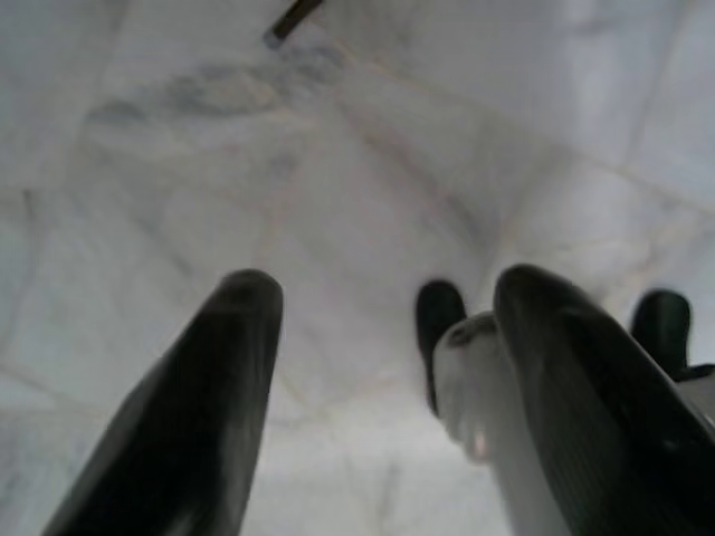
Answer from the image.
[INFO] depth at the pale floor at (x=334, y=166): 0.633 metres
[INFO] direct distance the point at (x=269, y=92)–the pale floor at (x=334, y=166): 0.140 metres
[INFO] the point at (x=228, y=104) depth estimate: 0.642 metres
[INFO] range the point at (x=477, y=513) to the point at (x=437, y=181): 0.469 metres
[INFO] distance from camera to the point at (x=437, y=181): 0.625 metres
[INFO] sensor-to-point at (x=321, y=360) distance: 0.643 metres
[INFO] measured depth of the point at (x=477, y=513): 0.635 metres
